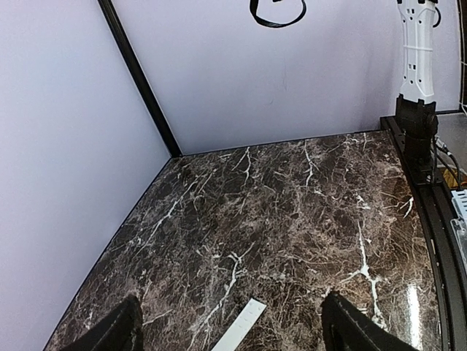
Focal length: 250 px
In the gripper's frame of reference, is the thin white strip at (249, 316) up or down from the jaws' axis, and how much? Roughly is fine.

In the gripper frame, the vertical correction needed to align with the thin white strip at (249, 316) is 24 cm down.

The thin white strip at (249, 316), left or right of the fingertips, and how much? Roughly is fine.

For the fingers to line up with the thin white strip at (249, 316), the hand should shift 3 cm to the right.

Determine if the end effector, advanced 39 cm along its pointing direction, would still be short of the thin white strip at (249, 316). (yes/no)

No.

